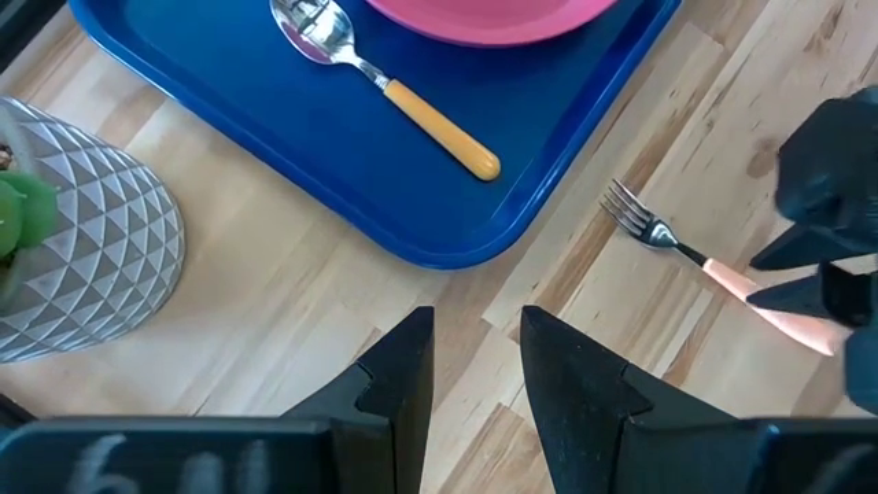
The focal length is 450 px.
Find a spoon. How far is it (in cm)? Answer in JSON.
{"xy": [316, 25], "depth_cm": 29.9}
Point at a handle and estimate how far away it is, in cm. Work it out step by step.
Position in the image: (480, 159)
Opposite edges: (386, 88), (497, 174)
Size in the image = sqrt((497 - 386)^2 + (174 - 88)^2) = 140 px
Physical size ≈ 9.7 cm
Depth = focal length * physical size / size in the image = 450 * 9.7 / 140 = 31.2 cm
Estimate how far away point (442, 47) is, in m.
0.323
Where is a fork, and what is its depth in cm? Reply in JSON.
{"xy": [812, 331], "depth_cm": 33.1}
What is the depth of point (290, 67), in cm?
31.3
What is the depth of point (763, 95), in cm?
34.3
